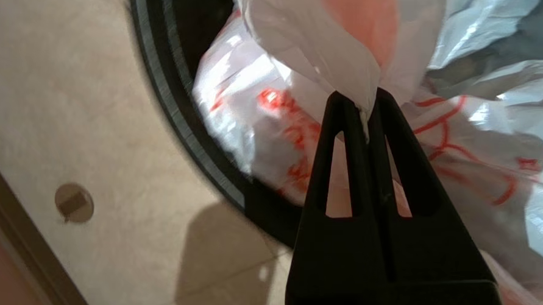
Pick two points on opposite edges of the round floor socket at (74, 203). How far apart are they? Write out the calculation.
Physical size ≈ 5.9 cm
Opposite edges: (64, 183), (84, 222)
Size in the image = √((84 − 64)² + (222 − 183)²) = 44 px
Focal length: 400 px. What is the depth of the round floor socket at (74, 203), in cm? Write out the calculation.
Distance from the camera = focal length × physical size / size in the image = 400 × 5.9 / 44 = 53.6 cm
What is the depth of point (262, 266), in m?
0.50
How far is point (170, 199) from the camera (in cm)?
50.6
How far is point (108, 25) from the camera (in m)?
0.47
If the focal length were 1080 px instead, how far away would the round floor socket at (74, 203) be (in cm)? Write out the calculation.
Distance from the camera = focal length × physical size / size in the image = 1080 × 5.9 / 44 = 144.8 cm
